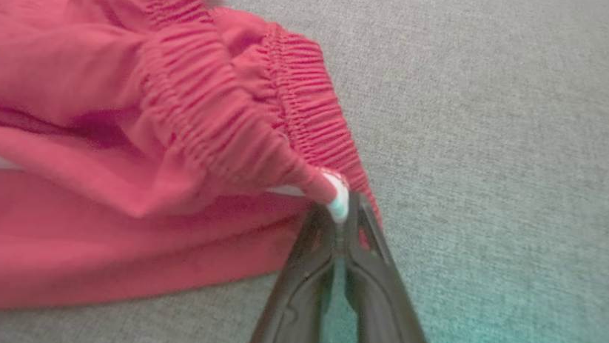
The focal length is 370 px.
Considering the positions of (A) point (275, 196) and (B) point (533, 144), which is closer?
(A) point (275, 196)

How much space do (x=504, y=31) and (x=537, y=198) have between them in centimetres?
11.7

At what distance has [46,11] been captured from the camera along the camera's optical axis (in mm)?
142

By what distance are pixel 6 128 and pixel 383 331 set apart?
11.6cm

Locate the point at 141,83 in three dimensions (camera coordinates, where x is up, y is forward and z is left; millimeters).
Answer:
(22, 94, 40)

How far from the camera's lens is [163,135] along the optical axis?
8.9 centimetres

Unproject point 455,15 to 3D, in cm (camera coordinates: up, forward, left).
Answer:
(9.0, 20.4, -8.7)

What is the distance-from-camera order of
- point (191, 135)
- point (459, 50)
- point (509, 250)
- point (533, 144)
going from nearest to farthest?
point (191, 135), point (509, 250), point (533, 144), point (459, 50)

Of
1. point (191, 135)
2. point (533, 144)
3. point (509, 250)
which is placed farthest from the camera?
point (533, 144)

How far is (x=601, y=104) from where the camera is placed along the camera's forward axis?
0.149m

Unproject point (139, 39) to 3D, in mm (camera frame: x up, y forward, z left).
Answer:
(34, 97, 42)

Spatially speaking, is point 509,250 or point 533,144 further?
point 533,144

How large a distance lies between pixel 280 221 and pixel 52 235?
6.3cm

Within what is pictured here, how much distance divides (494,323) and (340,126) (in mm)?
69

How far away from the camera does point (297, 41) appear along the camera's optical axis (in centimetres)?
11.2

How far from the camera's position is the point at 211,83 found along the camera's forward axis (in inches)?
3.52

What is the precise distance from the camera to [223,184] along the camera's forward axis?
8.6 centimetres

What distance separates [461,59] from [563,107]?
5.0cm

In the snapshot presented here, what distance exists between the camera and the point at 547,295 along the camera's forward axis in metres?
0.098

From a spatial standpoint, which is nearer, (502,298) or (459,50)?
(502,298)

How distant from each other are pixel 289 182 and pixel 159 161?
34mm

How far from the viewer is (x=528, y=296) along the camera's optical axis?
0.098 m

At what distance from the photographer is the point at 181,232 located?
10.2 centimetres
